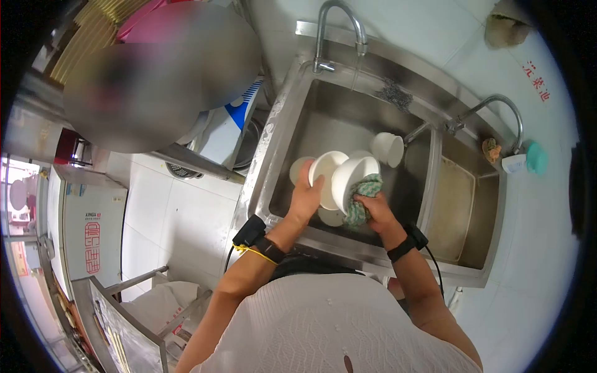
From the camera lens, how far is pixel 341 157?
1.291 ft

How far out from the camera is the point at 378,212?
36.3 centimetres

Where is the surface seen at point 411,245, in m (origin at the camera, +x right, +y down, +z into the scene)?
(0.248, 0.112, 0.330)

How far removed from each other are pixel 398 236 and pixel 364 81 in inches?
17.41

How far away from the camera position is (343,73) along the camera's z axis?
489 millimetres

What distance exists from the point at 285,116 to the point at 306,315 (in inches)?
17.68

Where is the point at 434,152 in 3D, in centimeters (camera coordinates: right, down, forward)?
(43.1, -11.8, 45.3)

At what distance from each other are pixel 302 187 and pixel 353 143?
0.39m

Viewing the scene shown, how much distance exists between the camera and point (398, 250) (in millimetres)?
336

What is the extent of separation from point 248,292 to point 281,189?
292 millimetres

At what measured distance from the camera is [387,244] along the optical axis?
1.176 feet

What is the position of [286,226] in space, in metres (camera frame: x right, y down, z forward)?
(-0.010, 0.062, 0.333)

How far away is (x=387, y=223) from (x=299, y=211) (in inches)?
7.28

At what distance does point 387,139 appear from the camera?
605 millimetres

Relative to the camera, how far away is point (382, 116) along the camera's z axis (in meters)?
0.61

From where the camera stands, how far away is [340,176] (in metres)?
0.34

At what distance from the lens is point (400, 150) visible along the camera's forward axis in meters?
0.63
